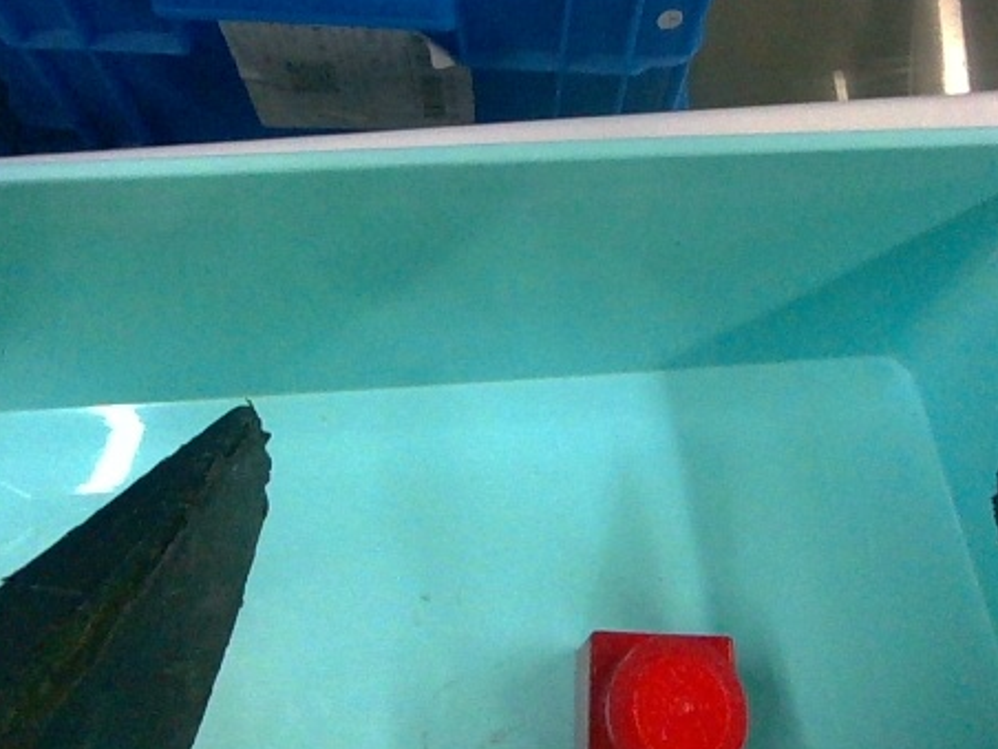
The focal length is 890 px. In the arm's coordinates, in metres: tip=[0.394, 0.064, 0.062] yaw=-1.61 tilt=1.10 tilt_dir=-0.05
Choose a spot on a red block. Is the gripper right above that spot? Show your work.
Red block: pixel (667, 694)
Spot straight below the gripper: (570, 645)
Error right in the picture ≈ 0.016 m
Error up in the picture ≈ -0.016 m
Picture right, in the arm's axes = (cos(yaw), sin(yaw)) = (cos(-1.61), sin(-1.61)) = (-0.039, -0.999)
Picture up, in the arm's axes = (-sin(yaw), cos(yaw)) = (0.999, -0.039)
Move = error right × picture right + error up × picture up = 0.016 × (-0.039, -0.999) + (-0.016) × (0.999, -0.039) = (-0.017, -0.015) m
Goal = tip + move = (0.394, 0.064) + (-0.017, -0.015) = (0.377, 0.049) m
Distance to move = √((-0.017)² + (-0.015)²) = 0.023 m
Lined up (within 0.02 m)? 0.023 ≥ 0.02, so no
